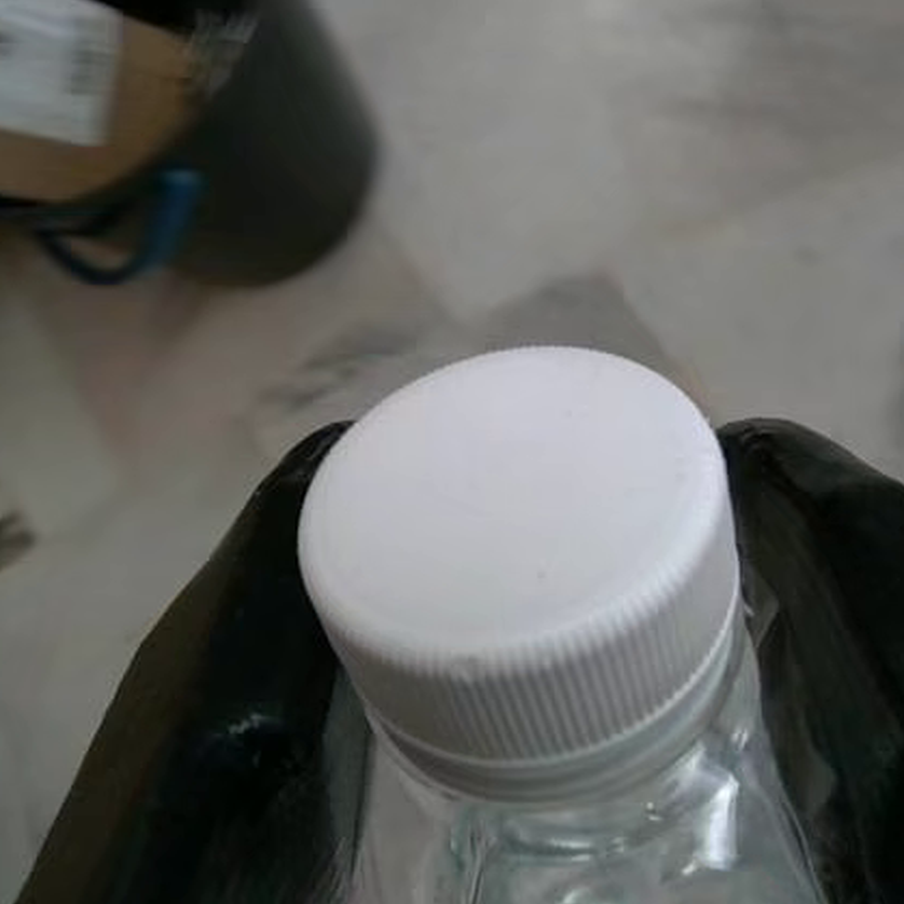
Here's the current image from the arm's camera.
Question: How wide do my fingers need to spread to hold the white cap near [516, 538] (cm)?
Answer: About 3.2 centimetres across.

